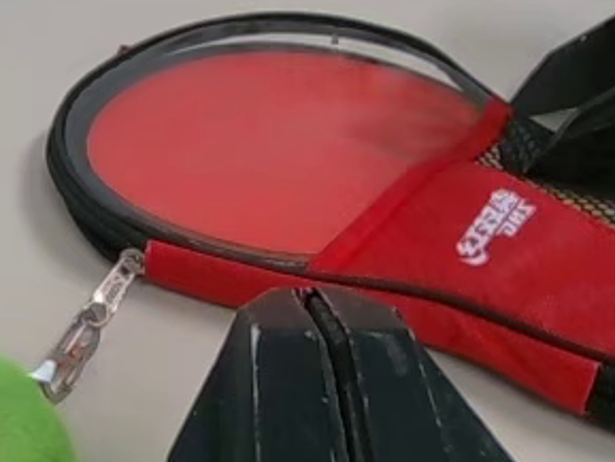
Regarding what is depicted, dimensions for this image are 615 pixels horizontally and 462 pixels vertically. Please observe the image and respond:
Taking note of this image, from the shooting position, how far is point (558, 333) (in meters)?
0.24

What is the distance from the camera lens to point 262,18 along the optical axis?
0.41 m

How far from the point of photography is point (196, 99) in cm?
36.0

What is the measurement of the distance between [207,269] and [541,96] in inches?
6.18

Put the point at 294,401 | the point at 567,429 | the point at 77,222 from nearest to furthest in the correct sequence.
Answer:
the point at 294,401 < the point at 567,429 < the point at 77,222

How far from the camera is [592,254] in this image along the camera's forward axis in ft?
0.86

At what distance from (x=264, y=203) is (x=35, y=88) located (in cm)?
14.1

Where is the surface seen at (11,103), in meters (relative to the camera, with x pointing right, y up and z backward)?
(-0.130, 0.056, -0.362)

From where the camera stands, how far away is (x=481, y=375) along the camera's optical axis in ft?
0.81

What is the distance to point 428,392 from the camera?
0.240ft

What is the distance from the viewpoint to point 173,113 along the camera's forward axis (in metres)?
0.35

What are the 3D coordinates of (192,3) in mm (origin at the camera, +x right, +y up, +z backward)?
(-62, 123, -453)

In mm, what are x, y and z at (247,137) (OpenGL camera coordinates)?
(-24, 37, -337)

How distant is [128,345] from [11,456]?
0.179 ft

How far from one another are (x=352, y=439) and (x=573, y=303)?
0.20 m

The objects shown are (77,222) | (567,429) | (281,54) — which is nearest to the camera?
(567,429)

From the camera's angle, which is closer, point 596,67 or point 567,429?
point 567,429

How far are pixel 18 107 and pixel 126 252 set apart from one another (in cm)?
12.4

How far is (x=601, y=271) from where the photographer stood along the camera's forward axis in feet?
0.85

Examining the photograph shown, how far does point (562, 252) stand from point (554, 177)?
52mm

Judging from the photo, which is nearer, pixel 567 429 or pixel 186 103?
pixel 567 429

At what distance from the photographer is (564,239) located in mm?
268

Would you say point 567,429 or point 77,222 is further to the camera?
point 77,222
